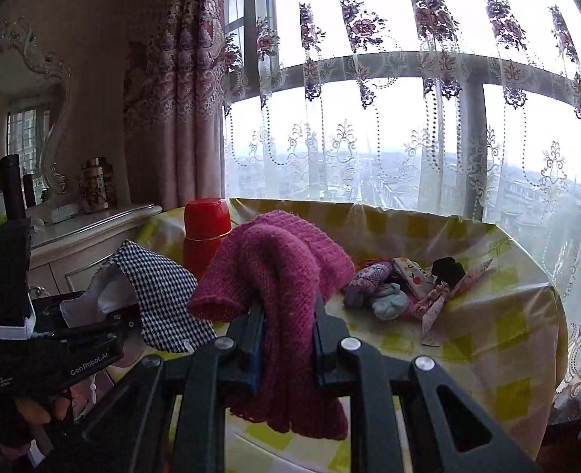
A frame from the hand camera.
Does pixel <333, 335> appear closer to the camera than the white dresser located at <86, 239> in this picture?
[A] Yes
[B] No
[A]
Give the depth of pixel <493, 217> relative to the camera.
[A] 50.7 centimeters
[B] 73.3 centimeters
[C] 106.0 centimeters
[A]
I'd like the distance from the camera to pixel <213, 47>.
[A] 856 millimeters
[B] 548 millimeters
[B]
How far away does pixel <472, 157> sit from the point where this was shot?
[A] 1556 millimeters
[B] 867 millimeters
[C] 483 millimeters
[C]
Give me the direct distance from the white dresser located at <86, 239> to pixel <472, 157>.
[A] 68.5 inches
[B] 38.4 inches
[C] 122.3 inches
[B]
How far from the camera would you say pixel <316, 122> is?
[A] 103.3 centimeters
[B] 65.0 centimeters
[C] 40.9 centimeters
[B]
